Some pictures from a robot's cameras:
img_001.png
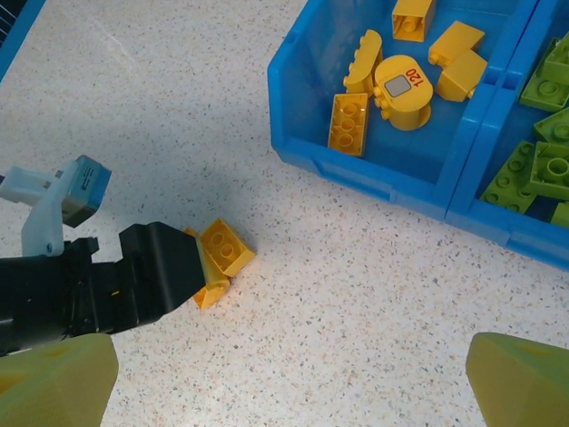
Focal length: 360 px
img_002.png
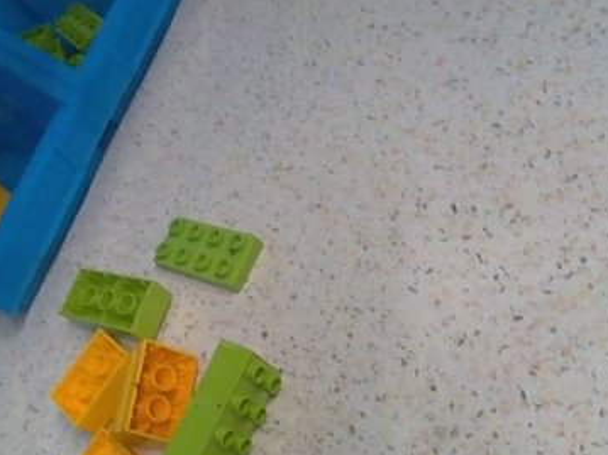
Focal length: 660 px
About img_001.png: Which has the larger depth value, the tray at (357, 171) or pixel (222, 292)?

pixel (222, 292)

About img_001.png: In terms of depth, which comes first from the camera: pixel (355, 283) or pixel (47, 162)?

pixel (355, 283)

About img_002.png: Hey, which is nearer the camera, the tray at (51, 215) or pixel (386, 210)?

pixel (386, 210)

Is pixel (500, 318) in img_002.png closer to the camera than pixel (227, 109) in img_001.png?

yes

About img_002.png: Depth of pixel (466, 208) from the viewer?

32.4 cm

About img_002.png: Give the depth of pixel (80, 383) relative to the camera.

34.3 cm

